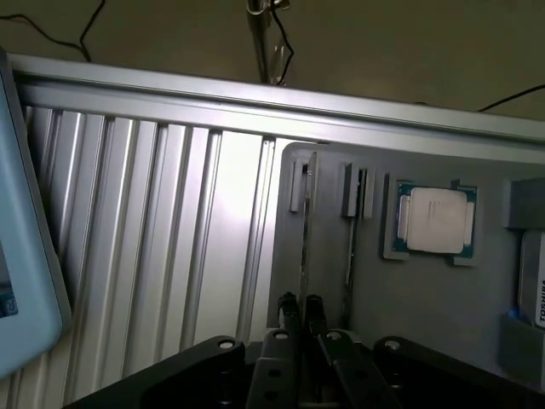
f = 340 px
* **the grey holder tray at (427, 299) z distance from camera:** 22.7 cm
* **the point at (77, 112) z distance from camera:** 24.8 cm
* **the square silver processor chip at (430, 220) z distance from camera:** 21.6 cm
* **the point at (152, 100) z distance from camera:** 25.5 cm
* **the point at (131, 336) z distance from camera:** 24.1 cm
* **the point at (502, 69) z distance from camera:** 113.2 cm
